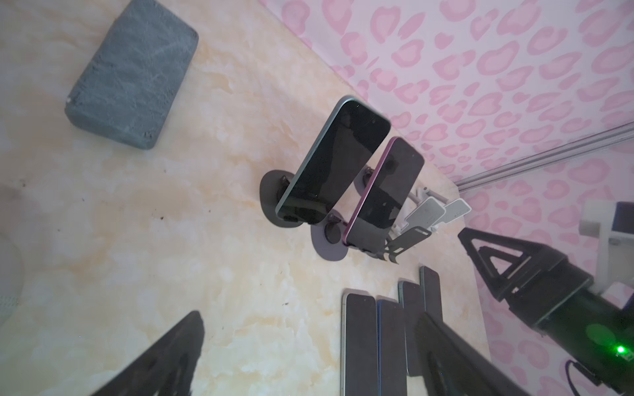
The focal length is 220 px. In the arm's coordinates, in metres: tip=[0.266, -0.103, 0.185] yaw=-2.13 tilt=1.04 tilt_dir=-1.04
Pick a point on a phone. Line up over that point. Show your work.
Phone: pixel (355, 129)
Going straight down, the gripper lands at: (196, 313)
Offset right in the image: about 0.077 m
Offset up in the image: about 0.150 m
Image right, in the arm's axes = (cos(yaw), sin(yaw)) = (cos(-2.13), sin(-2.13)) = (-0.531, -0.848)
Image up, in the arm's axes = (-sin(yaw), cos(yaw)) = (0.848, -0.531)
Move = offset right * image right + offset up * image up = 0.077 * (-0.531, -0.848) + 0.150 * (0.848, -0.531) = (0.086, -0.145) m
New position = tip + move = (0.266, -0.103) + (0.086, -0.145) = (0.352, -0.248) m
Distance to move = sqrt(0.086^2 + (-0.145)^2) = 0.169 m
Already lined up (within 0.02 m)? 0.169 >= 0.02, so no
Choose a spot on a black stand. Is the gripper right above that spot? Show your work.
Black stand: pixel (276, 180)
Going straight down, the gripper lands at: (196, 313)
Offset right in the image: about 0.078 m
Offset up in the image: about 0.161 m
Image right, in the arm's axes = (cos(yaw), sin(yaw)) = (cos(-2.13), sin(-2.13)) = (-0.531, -0.848)
Image up, in the arm's axes = (-sin(yaw), cos(yaw)) = (0.848, -0.531)
Move = offset right * image right + offset up * image up = 0.078 * (-0.531, -0.848) + 0.161 * (0.848, -0.531) = (0.095, -0.152) m
New position = tip + move = (0.266, -0.103) + (0.095, -0.152) = (0.361, -0.255) m
Distance to move = sqrt(0.095^2 + (-0.152)^2) = 0.179 m
Lined up (within 0.02 m)? 0.179 >= 0.02, so no
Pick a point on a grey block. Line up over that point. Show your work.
Grey block: pixel (126, 87)
Going straight down, the gripper lands at: (196, 313)
Offset right in the image: about -0.103 m
Offset up in the image: about 0.184 m
Image right, in the arm's axes = (cos(yaw), sin(yaw)) = (cos(-2.13), sin(-2.13)) = (-0.531, -0.848)
Image up, in the arm's axes = (-sin(yaw), cos(yaw)) = (0.848, -0.531)
Move = offset right * image right + offset up * image up = -0.103 * (-0.531, -0.848) + 0.184 * (0.848, -0.531) = (0.211, -0.010) m
New position = tip + move = (0.266, -0.103) + (0.211, -0.010) = (0.477, -0.113) m
Distance to move = sqrt(0.211^2 + (-0.010)^2) = 0.211 m
Already lined up (within 0.02 m)? 0.211 >= 0.02, so no
